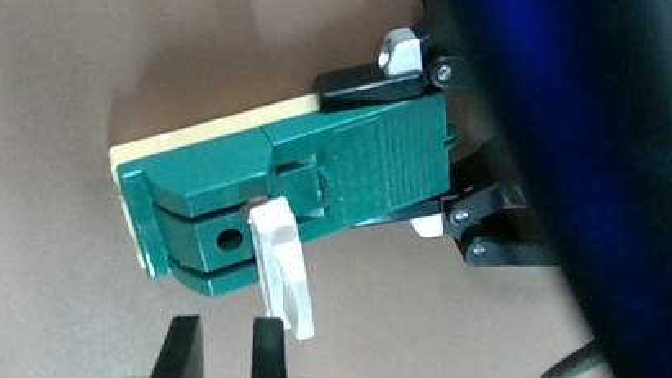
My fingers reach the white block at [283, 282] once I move 0.016m to the right, 0.010m up and 0.029m forward.
